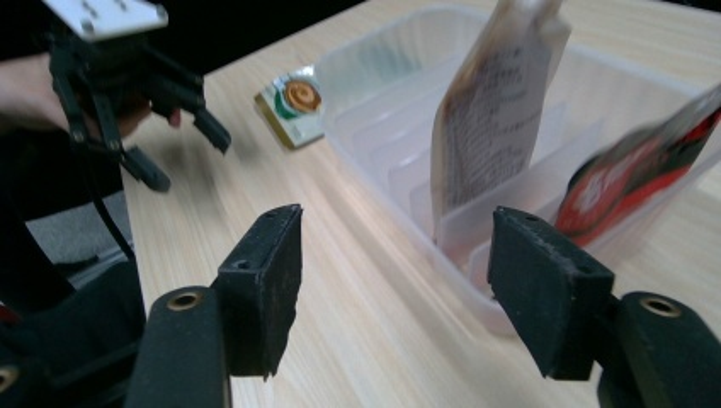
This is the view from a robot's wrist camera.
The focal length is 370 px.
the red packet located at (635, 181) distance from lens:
172 mm
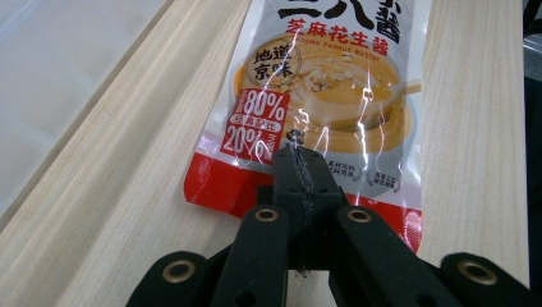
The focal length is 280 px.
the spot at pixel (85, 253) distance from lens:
97 mm
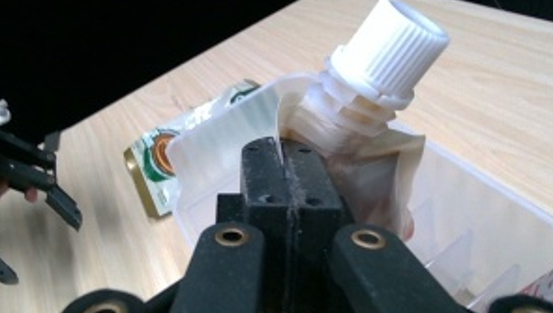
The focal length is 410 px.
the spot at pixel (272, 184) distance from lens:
87 mm
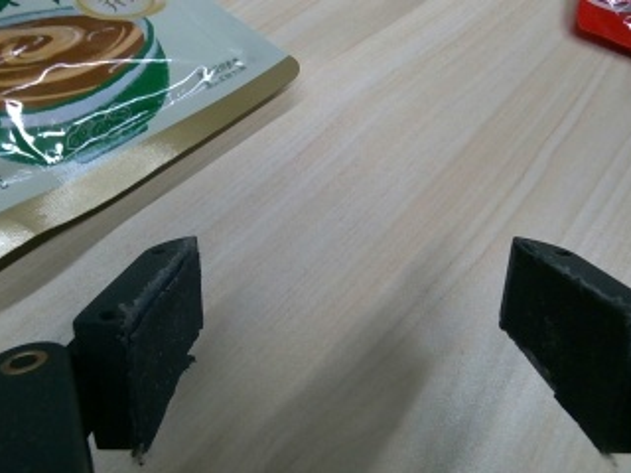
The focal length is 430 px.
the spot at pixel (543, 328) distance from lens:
83 mm
